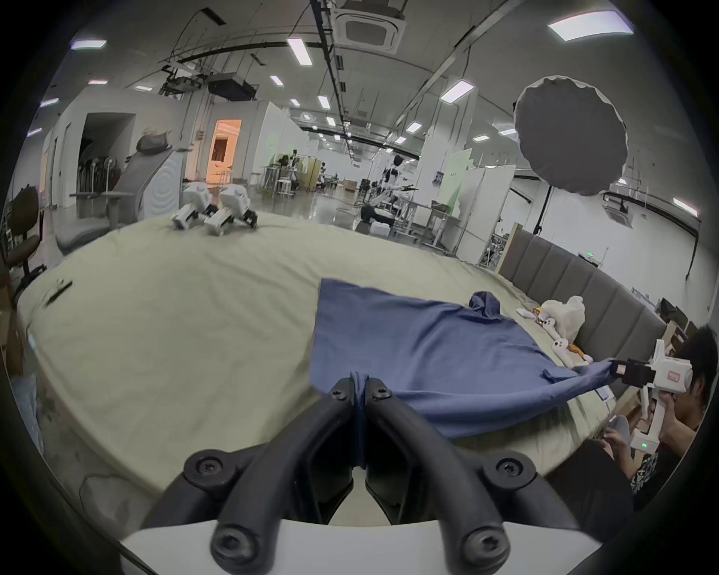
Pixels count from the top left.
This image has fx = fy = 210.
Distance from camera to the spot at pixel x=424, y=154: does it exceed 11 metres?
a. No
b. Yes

a.

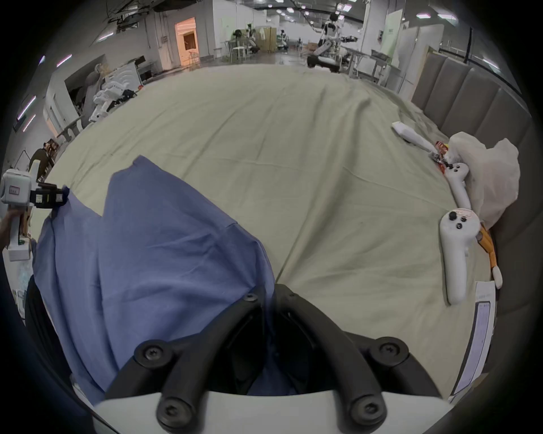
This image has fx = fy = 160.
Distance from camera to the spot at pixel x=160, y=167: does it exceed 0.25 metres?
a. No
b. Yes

a.

